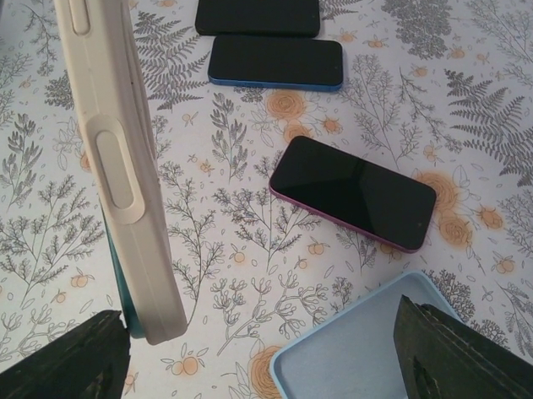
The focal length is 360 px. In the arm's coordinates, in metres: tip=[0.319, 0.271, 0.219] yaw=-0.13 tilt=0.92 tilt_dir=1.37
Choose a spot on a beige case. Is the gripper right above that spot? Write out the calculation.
Beige case: at (95, 18)
Spot straight below the gripper: (248, 364)
Offset right in the image ≈ -0.043 m
Offset up in the image ≈ 0.062 m
Image right, in the arm's axes = (cos(yaw), sin(yaw)) = (cos(-0.13), sin(-0.13)) = (0.992, -0.130)
Image up, in the arm's axes = (-sin(yaw), cos(yaw)) = (0.130, 0.992)
Move = offset right · image right + offset up · image up = -0.043 · (0.992, -0.130) + 0.062 · (0.130, 0.992) = (-0.035, 0.067) m
Target = tip + move = (0.319, 0.271) + (-0.035, 0.067) = (0.284, 0.338) m
Distance to move = √((-0.035)² + 0.067²) = 0.076 m
Lined up (within 0.02 m)? 0.076 ≥ 0.02, so no
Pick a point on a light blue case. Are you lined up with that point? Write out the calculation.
Light blue case: at (338, 363)
Spot straight below the gripper: (248, 364)
Offset right in the image ≈ 0.069 m
Offset up in the image ≈ 0.001 m
Image right, in the arm's axes = (cos(yaw), sin(yaw)) = (cos(-0.13), sin(-0.13)) = (0.992, -0.130)
Image up, in the arm's axes = (-sin(yaw), cos(yaw)) = (0.130, 0.992)
Move = offset right · image right + offset up · image up = 0.069 · (0.992, -0.130) + 0.001 · (0.130, 0.992) = (0.069, -0.008) m
Target = tip + move = (0.319, 0.271) + (0.069, -0.008) = (0.388, 0.263) m
Distance to move = √(0.069² + (-0.008)²) = 0.069 m
Lined up (within 0.02 m)? 0.069 ≥ 0.02, so no
